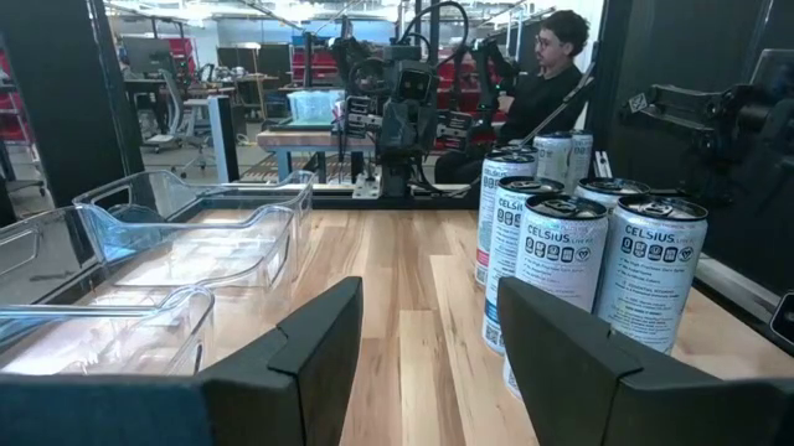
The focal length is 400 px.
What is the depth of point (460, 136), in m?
0.608
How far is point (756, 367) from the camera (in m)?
0.353
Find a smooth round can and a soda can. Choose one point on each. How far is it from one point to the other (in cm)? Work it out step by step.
Smooth round can: at (563, 218), depth: about 25.3 cm
Soda can: at (505, 162), depth: about 42.4 cm
Difference in the image plane: about 6.3 cm
Depth difference = 42.4 - 25.3 = 17.1 cm
Distance = sqrt(difference in the image plane^2 + depth difference^2) = sqrt(6.3^2 + 17.1^2) = 18.2 cm
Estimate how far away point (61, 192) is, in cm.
229.4
